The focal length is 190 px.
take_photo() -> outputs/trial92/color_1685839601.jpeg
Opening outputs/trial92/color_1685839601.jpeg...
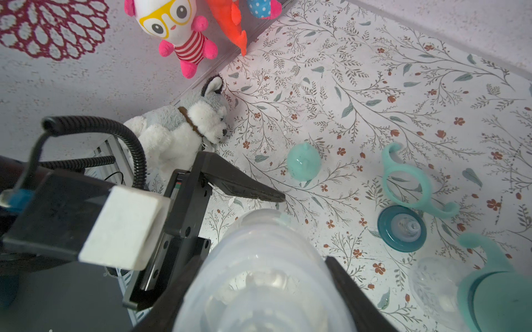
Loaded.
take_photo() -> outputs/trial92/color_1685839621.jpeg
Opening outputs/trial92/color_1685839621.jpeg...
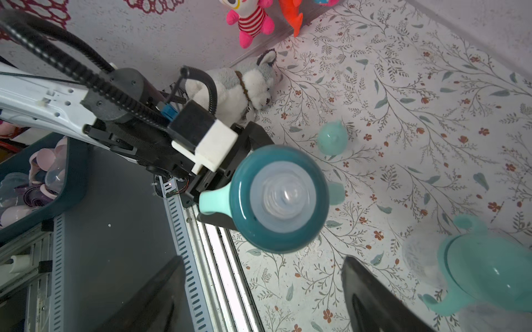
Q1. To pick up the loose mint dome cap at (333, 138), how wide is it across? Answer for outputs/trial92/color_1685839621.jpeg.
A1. Roughly 2.6 inches.

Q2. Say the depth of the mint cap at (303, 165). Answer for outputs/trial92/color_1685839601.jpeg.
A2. The mint cap at (303, 165) sits about 13.3 inches away.

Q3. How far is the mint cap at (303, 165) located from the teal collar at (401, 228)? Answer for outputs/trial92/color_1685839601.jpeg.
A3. They're about 6.8 inches apart.

